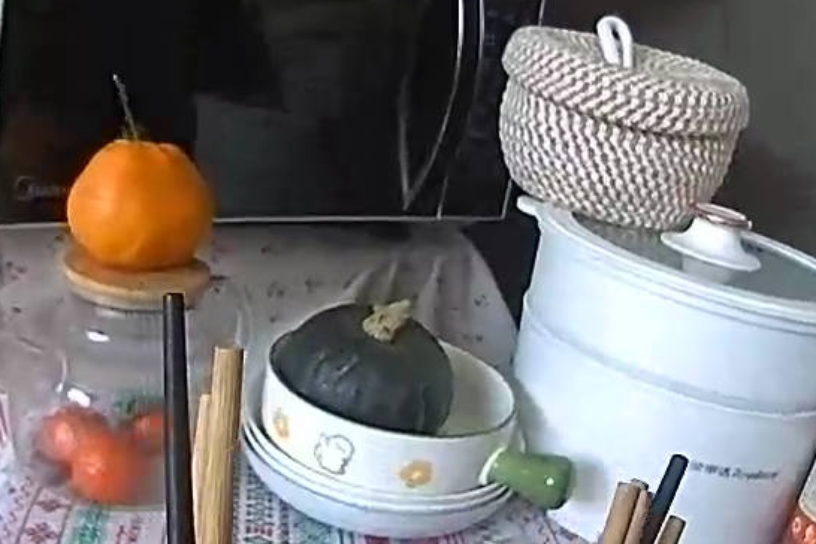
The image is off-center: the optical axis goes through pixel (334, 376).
Using the camera axes x right, y up, z backward, what are the x, y, z coordinates of the dark squash in mm? Answer: 31, 11, -509
